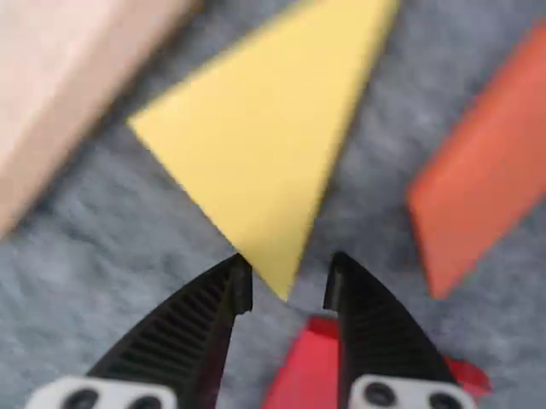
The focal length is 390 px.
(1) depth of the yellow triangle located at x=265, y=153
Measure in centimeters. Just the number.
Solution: 9.7
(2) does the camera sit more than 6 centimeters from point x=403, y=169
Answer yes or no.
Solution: yes
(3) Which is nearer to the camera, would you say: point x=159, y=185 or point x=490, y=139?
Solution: point x=490, y=139
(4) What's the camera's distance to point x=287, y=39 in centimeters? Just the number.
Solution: 8.4
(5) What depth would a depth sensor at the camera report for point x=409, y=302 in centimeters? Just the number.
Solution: 12.8
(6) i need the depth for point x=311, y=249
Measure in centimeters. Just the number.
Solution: 12.0
